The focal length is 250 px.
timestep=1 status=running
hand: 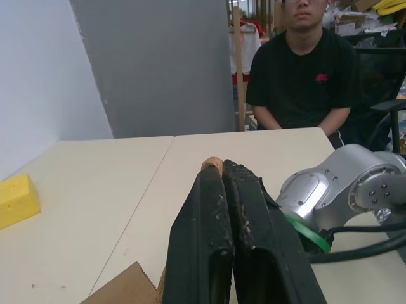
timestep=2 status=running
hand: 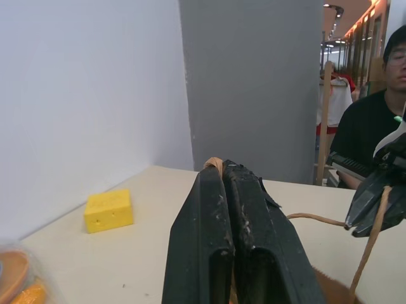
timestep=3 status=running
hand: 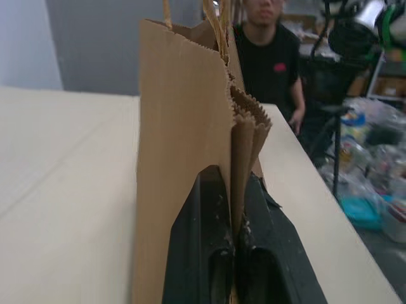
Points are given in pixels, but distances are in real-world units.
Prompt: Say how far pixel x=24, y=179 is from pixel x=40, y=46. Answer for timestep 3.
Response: Looks like 72.7cm.

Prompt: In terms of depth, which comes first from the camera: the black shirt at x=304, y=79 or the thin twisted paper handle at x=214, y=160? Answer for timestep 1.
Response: It's the thin twisted paper handle.

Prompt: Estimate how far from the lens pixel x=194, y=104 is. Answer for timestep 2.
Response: I'd estimate 105.4cm.

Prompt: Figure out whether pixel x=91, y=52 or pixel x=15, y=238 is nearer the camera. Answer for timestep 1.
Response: Pixel x=15, y=238 is nearer the lens.

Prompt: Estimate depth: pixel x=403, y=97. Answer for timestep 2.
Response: It's 88.1cm away.

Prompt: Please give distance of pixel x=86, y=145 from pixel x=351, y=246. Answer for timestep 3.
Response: It's about 40.2cm.

